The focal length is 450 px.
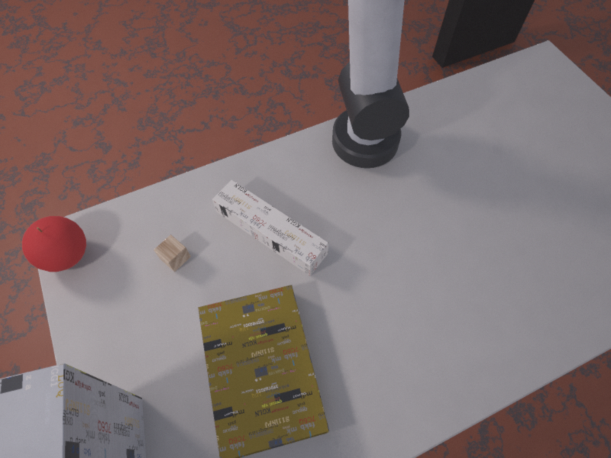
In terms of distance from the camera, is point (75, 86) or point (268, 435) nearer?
point (268, 435)

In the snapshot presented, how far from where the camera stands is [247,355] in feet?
1.873

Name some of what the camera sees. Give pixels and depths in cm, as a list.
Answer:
- book (260,373): 56.0 cm
- box (271,227): 65.4 cm
- block (172,253): 64.1 cm

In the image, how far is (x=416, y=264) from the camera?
2.186 feet

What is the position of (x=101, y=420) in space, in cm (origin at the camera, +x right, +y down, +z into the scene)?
(-20.3, 19.0, 44.2)

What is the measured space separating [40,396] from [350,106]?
519 millimetres

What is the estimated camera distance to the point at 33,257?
60.9 cm

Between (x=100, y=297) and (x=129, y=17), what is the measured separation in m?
1.742

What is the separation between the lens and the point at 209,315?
1.957 ft

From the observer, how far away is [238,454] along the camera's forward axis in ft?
1.695

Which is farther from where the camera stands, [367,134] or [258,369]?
[367,134]

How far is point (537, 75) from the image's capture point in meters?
0.854

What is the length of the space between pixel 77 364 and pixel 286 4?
6.080ft

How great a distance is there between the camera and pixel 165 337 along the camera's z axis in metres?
0.616

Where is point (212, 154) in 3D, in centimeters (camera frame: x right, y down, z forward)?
(-33.3, -26.7, 159.5)

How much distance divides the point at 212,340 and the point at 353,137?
1.270 feet

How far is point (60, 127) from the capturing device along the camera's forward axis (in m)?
1.659

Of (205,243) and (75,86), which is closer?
(205,243)
